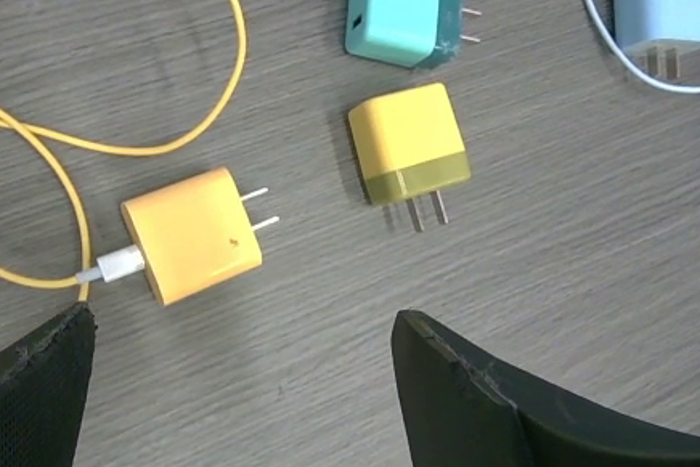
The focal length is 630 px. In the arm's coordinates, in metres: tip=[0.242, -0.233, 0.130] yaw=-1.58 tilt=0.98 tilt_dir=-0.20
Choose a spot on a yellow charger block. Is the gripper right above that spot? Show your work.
Yellow charger block: at (191, 233)
Where the gripper would land: (174, 311)
Offset right in the picture ≈ 0.002 m
Offset up in the picture ≈ 0.030 m
Picture right, in the arm's axes = (cos(yaw), sin(yaw)) = (cos(-1.58), sin(-1.58)) = (-0.009, -1.000)
Picture up, in the arm's axes = (-sin(yaw), cos(yaw)) = (1.000, -0.009)
Move = offset right · picture right + offset up · picture up = 0.002 · (-0.009, -1.000) + 0.030 · (1.000, -0.009) = (0.030, -0.002) m
New position = tip + move = (0.242, -0.233) + (0.030, -0.002) = (0.272, -0.235) m
Distance to move = √(0.030² + (-0.002)²) = 0.030 m
Lined up (within 0.02 m)? 0.030 ≥ 0.02, so no
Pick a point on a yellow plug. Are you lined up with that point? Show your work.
Yellow plug: at (406, 134)
Where the gripper would land: (174, 311)
Offset right in the picture ≈ 0.091 m
Offset up in the picture ≈ 0.074 m
Picture right, in the arm's axes = (cos(yaw), sin(yaw)) = (cos(-1.58), sin(-1.58)) = (-0.009, -1.000)
Picture up, in the arm's axes = (-sin(yaw), cos(yaw)) = (1.000, -0.009)
Move = offset right · picture right + offset up · picture up = 0.091 · (-0.009, -1.000) + 0.074 · (1.000, -0.009) = (0.073, -0.092) m
New position = tip + move = (0.242, -0.233) + (0.073, -0.092) = (0.315, -0.325) m
Distance to move = √(0.073² + (-0.092)²) = 0.117 m
Lined up (within 0.02 m)? 0.117 ≥ 0.02, so no
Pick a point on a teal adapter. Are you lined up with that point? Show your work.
Teal adapter: at (406, 2)
Where the gripper would land: (174, 311)
Offset right in the picture ≈ 0.091 m
Offset up in the picture ≈ 0.129 m
Picture right, in the arm's axes = (cos(yaw), sin(yaw)) = (cos(-1.58), sin(-1.58)) = (-0.009, -1.000)
Picture up, in the arm's axes = (-sin(yaw), cos(yaw)) = (1.000, -0.009)
Move = offset right · picture right + offset up · picture up = 0.091 · (-0.009, -1.000) + 0.129 · (1.000, -0.009) = (0.128, -0.092) m
New position = tip + move = (0.242, -0.233) + (0.128, -0.092) = (0.370, -0.325) m
Distance to move = √(0.128² + (-0.092)²) = 0.158 m
Lined up (within 0.02 m)? 0.158 ≥ 0.02, so no
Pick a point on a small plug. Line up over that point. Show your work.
Small plug: at (663, 2)
Where the gripper would land: (174, 311)
Offset right in the picture ≈ 0.232 m
Offset up in the picture ≈ 0.148 m
Picture right, in the arm's axes = (cos(yaw), sin(yaw)) = (cos(-1.58), sin(-1.58)) = (-0.009, -1.000)
Picture up, in the arm's axes = (-sin(yaw), cos(yaw)) = (1.000, -0.009)
Move = offset right · picture right + offset up · picture up = 0.232 · (-0.009, -1.000) + 0.148 · (1.000, -0.009) = (0.146, -0.233) m
New position = tip + move = (0.242, -0.233) + (0.146, -0.233) = (0.388, -0.466) m
Distance to move = √(0.146² + (-0.233)²) = 0.275 m
Lined up already (within 0.02 m)? 0.275 ≥ 0.02, so no
